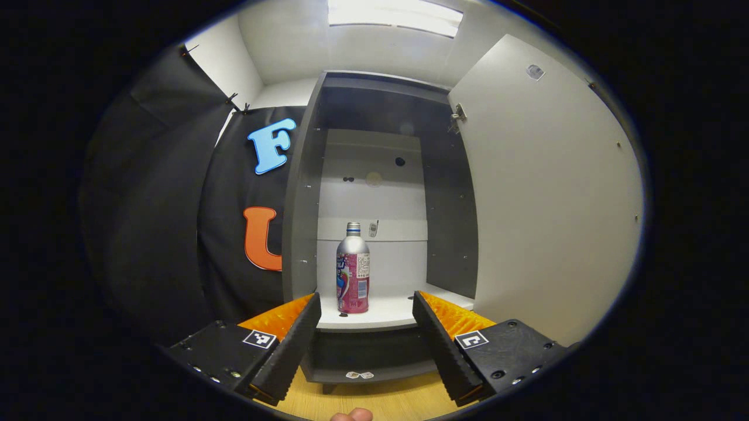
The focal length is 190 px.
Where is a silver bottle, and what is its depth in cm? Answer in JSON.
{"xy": [352, 253], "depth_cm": 32.0}
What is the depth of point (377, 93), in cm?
38.9
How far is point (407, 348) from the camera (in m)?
0.381
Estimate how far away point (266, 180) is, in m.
0.742
